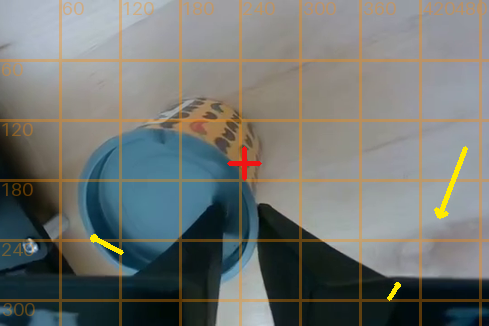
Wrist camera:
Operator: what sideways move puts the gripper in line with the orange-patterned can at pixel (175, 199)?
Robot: 0.9in to the left or so.
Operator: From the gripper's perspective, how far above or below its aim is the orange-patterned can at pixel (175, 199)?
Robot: Offset is 0.4in up.
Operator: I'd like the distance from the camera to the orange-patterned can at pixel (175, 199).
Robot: Close to 4.0in.
